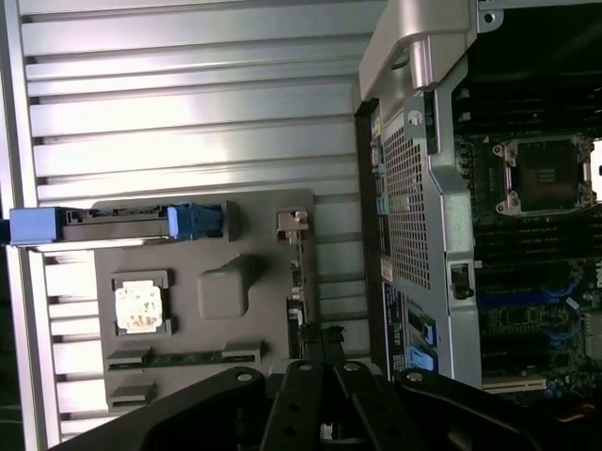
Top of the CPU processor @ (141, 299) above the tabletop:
0.8 inches
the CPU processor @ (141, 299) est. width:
1.9 inches
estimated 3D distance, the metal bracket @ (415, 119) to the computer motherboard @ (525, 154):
7.9 inches
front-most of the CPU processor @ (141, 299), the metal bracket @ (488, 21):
the metal bracket
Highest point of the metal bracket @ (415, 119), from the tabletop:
6.0 inches
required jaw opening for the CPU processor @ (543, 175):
3.2 inches
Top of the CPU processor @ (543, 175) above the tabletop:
0.8 inches
